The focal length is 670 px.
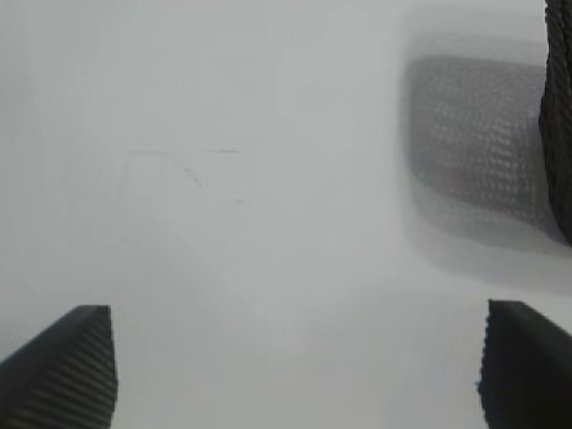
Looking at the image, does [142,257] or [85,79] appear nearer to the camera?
[142,257]

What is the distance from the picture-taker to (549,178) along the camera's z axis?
1.487 ft

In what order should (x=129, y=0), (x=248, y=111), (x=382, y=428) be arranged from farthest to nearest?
1. (x=129, y=0)
2. (x=248, y=111)
3. (x=382, y=428)

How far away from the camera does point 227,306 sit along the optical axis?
1.272 ft

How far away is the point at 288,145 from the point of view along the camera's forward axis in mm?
468

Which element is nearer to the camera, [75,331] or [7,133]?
[75,331]

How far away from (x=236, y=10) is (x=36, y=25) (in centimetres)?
15.9

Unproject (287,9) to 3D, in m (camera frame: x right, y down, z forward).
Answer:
(0.001, -0.173, 0.561)

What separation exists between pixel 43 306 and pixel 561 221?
321 millimetres

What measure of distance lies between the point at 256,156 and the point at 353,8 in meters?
0.19

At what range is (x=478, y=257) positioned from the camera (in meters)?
0.42

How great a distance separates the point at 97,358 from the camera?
11.3cm

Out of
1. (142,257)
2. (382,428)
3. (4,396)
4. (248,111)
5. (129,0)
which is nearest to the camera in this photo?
(4,396)

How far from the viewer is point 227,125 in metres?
0.47

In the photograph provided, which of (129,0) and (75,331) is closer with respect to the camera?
(75,331)

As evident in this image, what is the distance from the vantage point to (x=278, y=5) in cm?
56.3

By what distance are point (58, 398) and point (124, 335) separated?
28.4cm

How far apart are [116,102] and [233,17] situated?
132mm

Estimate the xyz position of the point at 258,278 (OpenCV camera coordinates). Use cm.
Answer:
(-1.6, 3.8, 40.0)

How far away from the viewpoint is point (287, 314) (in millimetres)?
387

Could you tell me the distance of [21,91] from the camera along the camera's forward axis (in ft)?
1.59

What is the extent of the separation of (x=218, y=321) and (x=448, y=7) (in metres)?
0.36

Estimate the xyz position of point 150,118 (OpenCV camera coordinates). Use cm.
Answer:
(-9.6, -6.8, 47.5)
